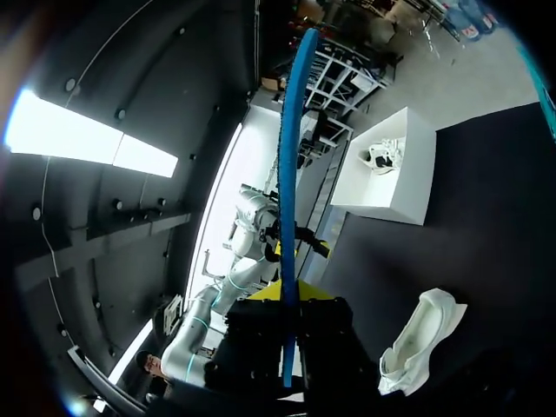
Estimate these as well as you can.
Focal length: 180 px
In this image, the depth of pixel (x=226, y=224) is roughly 4.51m.
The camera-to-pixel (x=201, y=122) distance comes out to 3.64m.
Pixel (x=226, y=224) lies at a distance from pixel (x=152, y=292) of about 2.97m.
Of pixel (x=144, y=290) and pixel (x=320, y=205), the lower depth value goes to pixel (x=320, y=205).
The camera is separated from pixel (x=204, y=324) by 0.57m.
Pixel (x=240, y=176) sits 4.45m from the camera.
